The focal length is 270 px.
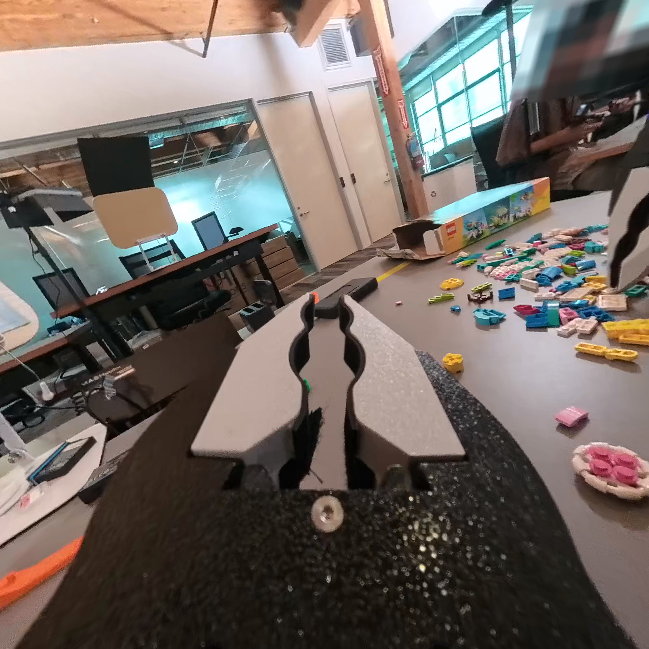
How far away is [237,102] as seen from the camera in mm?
3465

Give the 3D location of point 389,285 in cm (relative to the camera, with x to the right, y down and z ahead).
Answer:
(12.0, -7.2, 50.1)

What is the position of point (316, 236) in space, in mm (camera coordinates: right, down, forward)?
(-122, -1416, 4362)

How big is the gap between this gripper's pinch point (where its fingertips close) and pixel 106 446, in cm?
37.1

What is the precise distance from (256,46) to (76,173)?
2.71 m

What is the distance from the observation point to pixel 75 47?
2.65 meters

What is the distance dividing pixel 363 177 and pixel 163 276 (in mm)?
4197

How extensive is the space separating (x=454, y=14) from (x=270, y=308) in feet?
17.05

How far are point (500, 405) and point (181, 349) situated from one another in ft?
1.59

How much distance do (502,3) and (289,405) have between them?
4.01 metres

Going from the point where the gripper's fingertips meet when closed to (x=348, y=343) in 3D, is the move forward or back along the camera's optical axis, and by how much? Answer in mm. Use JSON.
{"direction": "back", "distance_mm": 48}

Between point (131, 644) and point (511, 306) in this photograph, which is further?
point (511, 306)

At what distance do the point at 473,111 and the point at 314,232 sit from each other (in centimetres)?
371.2

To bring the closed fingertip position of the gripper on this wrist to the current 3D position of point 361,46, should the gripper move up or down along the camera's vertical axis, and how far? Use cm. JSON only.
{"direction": "up", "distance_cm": 416.4}

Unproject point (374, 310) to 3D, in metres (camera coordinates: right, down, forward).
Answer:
(0.078, -0.022, 0.428)

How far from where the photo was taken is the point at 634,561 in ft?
0.35

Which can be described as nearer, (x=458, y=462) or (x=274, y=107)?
(x=458, y=462)

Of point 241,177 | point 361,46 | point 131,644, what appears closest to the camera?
point 131,644

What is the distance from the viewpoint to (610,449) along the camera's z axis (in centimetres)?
13.8

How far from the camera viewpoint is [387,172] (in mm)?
4929

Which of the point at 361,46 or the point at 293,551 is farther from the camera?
the point at 361,46

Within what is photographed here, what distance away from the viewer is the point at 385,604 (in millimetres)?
40

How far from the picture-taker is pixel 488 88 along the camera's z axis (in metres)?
4.63

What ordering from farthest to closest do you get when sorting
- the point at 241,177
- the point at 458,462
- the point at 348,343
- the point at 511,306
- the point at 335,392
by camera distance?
1. the point at 241,177
2. the point at 511,306
3. the point at 335,392
4. the point at 348,343
5. the point at 458,462

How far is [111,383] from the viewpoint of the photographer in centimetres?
40.0

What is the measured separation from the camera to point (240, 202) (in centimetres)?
373.3

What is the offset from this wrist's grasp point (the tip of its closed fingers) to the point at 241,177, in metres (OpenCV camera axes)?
(-1.129, -1.978, 3.551)
